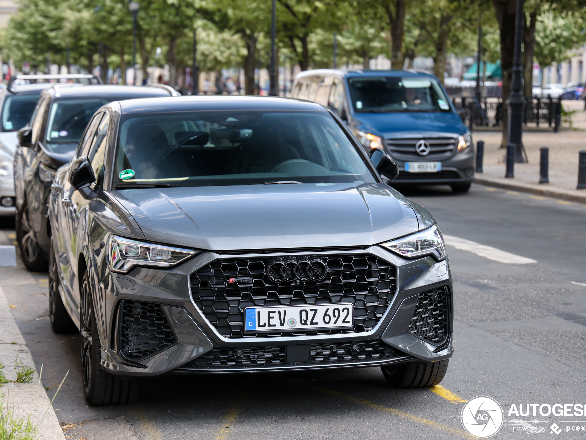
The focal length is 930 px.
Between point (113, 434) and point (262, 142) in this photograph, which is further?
point (262, 142)

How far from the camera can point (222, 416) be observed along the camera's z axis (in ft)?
14.9

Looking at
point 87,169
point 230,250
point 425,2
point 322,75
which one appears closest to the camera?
point 230,250

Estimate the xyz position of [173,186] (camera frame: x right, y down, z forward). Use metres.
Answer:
(-0.65, -0.18, 5.08)

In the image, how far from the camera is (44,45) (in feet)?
258

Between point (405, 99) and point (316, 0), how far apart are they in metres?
16.5

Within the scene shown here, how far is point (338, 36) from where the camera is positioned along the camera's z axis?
6646 centimetres

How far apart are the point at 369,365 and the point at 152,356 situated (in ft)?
3.29

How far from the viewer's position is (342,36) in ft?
213

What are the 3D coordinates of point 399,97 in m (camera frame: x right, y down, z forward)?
(1.86, -2.15, 16.34)

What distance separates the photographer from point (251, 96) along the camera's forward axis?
19.8 feet

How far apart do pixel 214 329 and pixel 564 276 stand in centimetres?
499

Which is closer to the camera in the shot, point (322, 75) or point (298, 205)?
point (298, 205)

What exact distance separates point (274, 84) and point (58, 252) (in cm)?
3085

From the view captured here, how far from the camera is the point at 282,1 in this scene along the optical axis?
113ft

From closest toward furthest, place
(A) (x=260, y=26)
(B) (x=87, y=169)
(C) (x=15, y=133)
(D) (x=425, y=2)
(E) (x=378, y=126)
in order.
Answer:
1. (B) (x=87, y=169)
2. (C) (x=15, y=133)
3. (E) (x=378, y=126)
4. (D) (x=425, y=2)
5. (A) (x=260, y=26)

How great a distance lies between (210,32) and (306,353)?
5540 centimetres

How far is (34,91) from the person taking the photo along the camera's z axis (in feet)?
41.2

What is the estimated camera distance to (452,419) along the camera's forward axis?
449cm

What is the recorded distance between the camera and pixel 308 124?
18.8ft

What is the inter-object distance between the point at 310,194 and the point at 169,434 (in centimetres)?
140

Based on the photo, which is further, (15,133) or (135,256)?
(15,133)

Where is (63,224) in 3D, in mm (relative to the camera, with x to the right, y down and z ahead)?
(-1445, 31, 5859)
